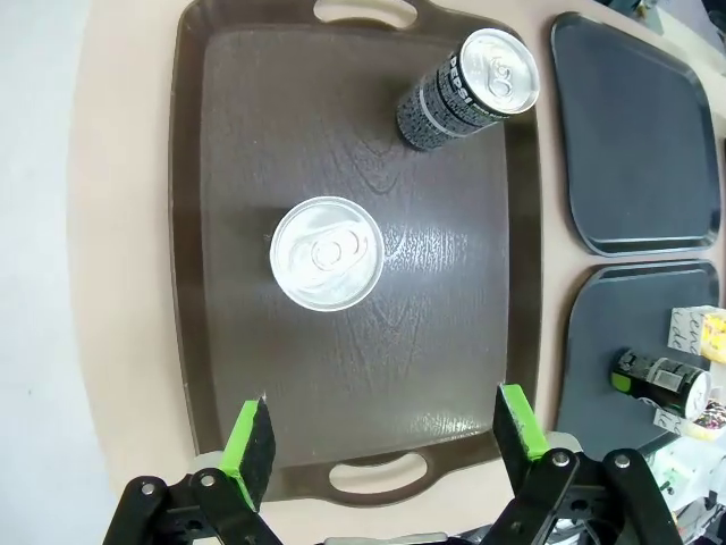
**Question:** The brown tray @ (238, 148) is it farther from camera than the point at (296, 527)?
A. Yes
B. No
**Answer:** B.

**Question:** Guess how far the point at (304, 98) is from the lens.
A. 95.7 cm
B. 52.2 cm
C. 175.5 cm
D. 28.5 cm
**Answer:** D.

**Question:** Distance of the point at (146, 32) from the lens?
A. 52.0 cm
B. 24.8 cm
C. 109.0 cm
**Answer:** B.

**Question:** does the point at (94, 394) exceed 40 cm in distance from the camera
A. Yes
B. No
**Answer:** B.

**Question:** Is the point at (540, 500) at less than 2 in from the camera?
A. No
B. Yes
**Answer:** A.

